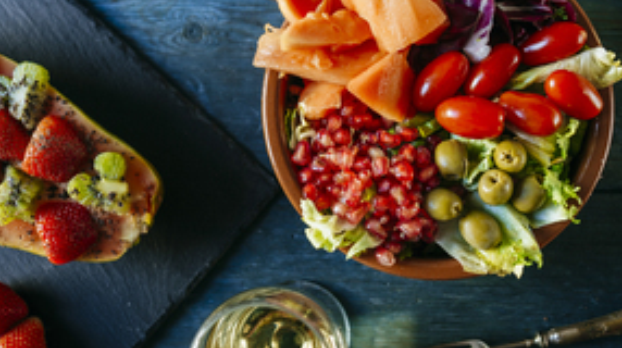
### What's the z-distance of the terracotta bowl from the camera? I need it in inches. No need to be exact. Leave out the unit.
16

